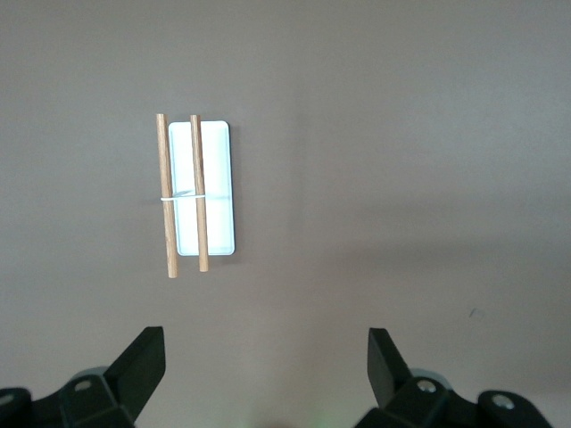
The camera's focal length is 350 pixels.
**What's the distance to the spot at pixel 156,153 from the camera position, in centimetres?**
62.4 cm

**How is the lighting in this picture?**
The lighting is soft and somewhat dim, with gentle shadows across the grey surface.

**how far apart the spot at pixel 526,210 and the spot near 182,197
(Unit: centimetres)**
59.9 cm

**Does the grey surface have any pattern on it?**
No, it is mostly plain grey, with soft shadows and a small faint mark toward the right side.

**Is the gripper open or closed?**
It is open.

**Taking the spot near 182,197 as the reference, how far behind it is the spot at pixel 221,267 in depth, in centimetres?**
13.7 cm

